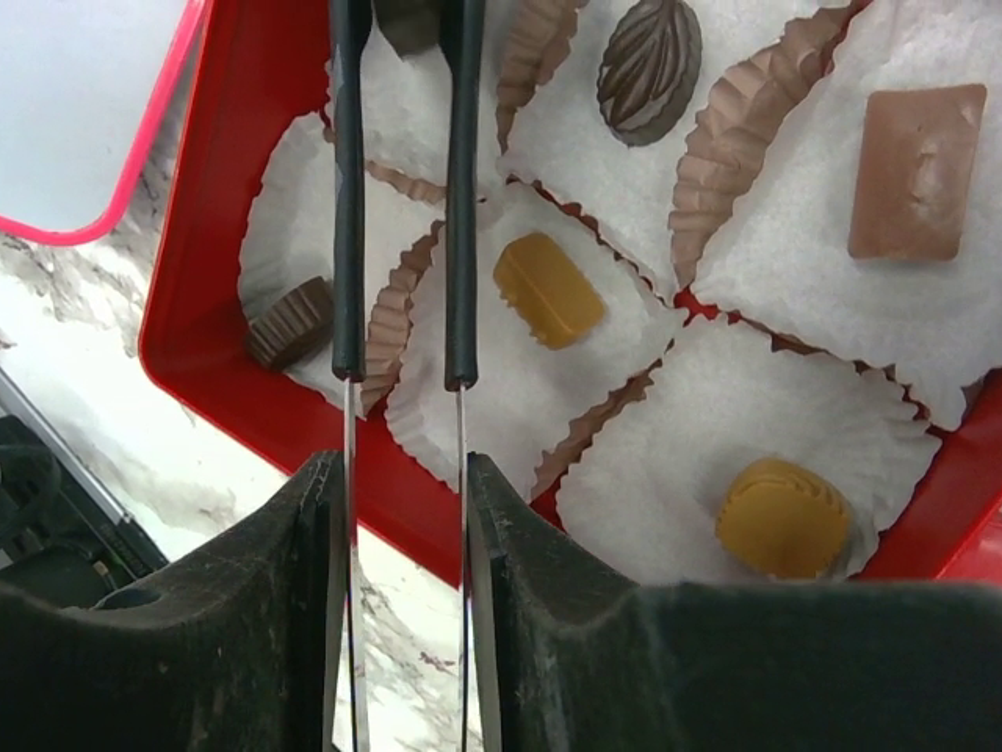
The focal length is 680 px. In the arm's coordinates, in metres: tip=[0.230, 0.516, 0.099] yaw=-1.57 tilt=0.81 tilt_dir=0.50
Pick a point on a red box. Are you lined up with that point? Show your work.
Red box: pixel (259, 86)
Spot straight below the gripper: (521, 401)
Error right in the picture ≈ -0.065 m
Error up in the picture ≈ 0.093 m
Picture right, in the arm's axes = (cos(yaw), sin(yaw)) = (cos(-1.57), sin(-1.57)) = (0.001, -1.000)
Picture up, in the arm's axes = (-sin(yaw), cos(yaw)) = (1.000, 0.001)
Move = error right * picture right + error up * picture up = -0.065 * (0.001, -1.000) + 0.093 * (1.000, 0.001) = (0.093, 0.065) m
New position = tip + move = (0.230, 0.516) + (0.093, 0.065) = (0.323, 0.581) m
Distance to move = sqrt(0.093^2 + 0.065^2) = 0.113 m
Lined up (within 0.02 m)? 0.113 >= 0.02, so no
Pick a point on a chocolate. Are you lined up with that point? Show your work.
Chocolate: pixel (655, 46)
Spot straight below the gripper: (521, 401)
Error right in the picture ≈ 0.038 m
Error up in the picture ≈ 0.096 m
Picture right, in the arm's axes = (cos(yaw), sin(yaw)) = (cos(-1.57), sin(-1.57)) = (0.001, -1.000)
Picture up, in the arm's axes = (-sin(yaw), cos(yaw)) = (1.000, 0.001)
Move = error right * picture right + error up * picture up = 0.038 * (0.001, -1.000) + 0.096 * (1.000, 0.001) = (0.096, -0.038) m
New position = tip + move = (0.230, 0.516) + (0.096, -0.038) = (0.326, 0.478) m
Distance to move = sqrt(0.096^2 + (-0.038)^2) = 0.103 m
Lined up (within 0.02 m)? 0.103 >= 0.02, so no
